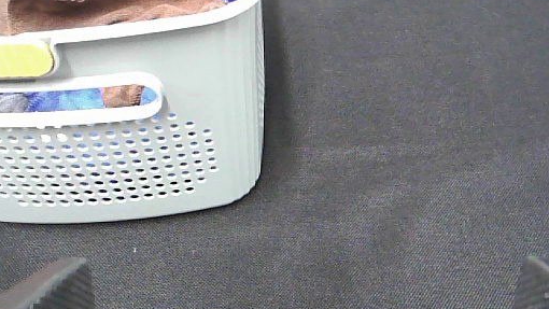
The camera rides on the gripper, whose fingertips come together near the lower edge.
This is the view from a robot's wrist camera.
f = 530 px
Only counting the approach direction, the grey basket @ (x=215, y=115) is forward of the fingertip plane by 239 mm.
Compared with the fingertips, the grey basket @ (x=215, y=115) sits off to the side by 56 mm left.
